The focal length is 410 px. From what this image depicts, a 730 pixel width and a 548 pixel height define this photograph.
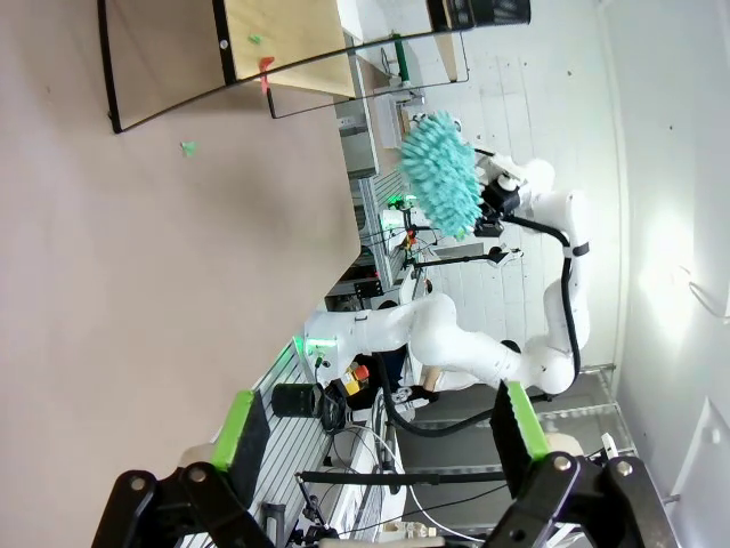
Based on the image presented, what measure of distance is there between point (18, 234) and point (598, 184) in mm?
3564

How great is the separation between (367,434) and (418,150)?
36.62 inches

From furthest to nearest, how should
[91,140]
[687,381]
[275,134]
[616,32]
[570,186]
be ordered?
[570,186] > [616,32] > [687,381] > [275,134] > [91,140]

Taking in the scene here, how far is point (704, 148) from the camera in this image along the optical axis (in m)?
1.623

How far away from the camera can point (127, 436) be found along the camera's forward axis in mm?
339

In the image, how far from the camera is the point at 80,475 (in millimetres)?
273

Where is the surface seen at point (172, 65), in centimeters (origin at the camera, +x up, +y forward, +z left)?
(27.5, 44.0, 24.8)

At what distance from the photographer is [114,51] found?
1.116ft

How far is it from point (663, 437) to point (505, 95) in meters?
2.906

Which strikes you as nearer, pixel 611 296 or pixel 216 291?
pixel 216 291

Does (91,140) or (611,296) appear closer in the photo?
(91,140)

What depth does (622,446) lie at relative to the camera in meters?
2.694

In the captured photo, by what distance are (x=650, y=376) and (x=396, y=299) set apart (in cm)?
221.2

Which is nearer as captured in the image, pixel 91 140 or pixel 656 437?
pixel 91 140

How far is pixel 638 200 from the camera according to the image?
8.809 feet

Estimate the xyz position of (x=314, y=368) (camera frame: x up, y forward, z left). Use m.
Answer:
(-0.225, 1.042, 0.133)

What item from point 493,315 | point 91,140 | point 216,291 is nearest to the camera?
point 91,140

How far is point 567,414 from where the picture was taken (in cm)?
318.7

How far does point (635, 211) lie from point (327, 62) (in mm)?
3138

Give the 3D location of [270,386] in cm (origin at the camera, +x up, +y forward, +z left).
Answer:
(-23.9, 89.5, 21.4)

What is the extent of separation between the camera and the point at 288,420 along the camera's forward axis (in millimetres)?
952

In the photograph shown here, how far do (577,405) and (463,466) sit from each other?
47.43 inches

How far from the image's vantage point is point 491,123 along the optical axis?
10.008 feet
